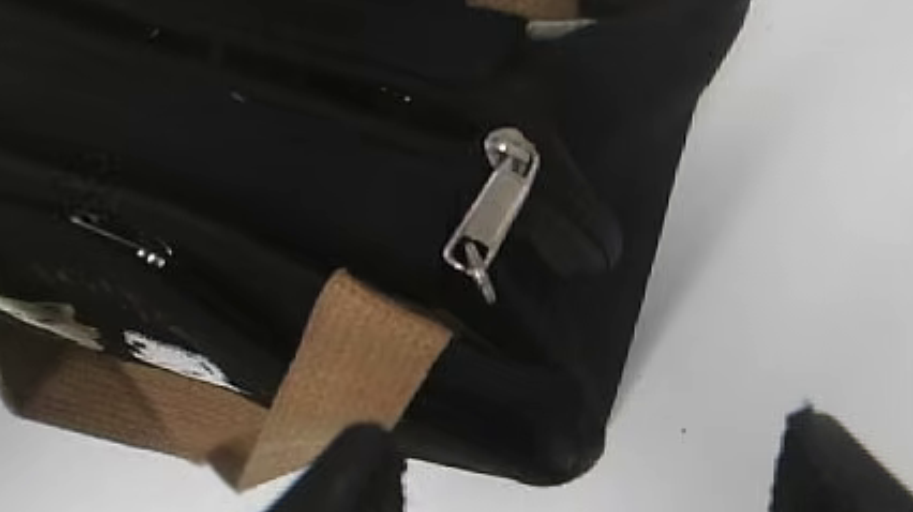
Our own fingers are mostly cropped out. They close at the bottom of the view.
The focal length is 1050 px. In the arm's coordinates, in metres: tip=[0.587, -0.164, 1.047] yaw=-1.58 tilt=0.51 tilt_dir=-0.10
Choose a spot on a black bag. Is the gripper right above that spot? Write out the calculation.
Black bag: pixel (273, 176)
Going straight down, the gripper lands at: (554, 433)
Gap right in the picture ≈ -0.055 m
Gap up in the picture ≈ 0.052 m
Picture right, in the arm's axes = (cos(yaw), sin(yaw)) = (cos(-1.58), sin(-1.58)) = (-0.009, -1.000)
Picture up, in the arm's axes = (-sin(yaw), cos(yaw)) = (1.000, -0.009)
Move = gap right × picture right + gap up × picture up = -0.055 × (-0.009, -1.000) + 0.052 × (1.000, -0.009) = (0.052, 0.055) m
Target = tip + move = (0.587, -0.164) + (0.052, 0.055) = (0.639, -0.109) m
Distance to move = √(0.052² + 0.055²) = 0.076 m
Lined up (within 0.02 m)? 0.076 ≥ 0.02, so no
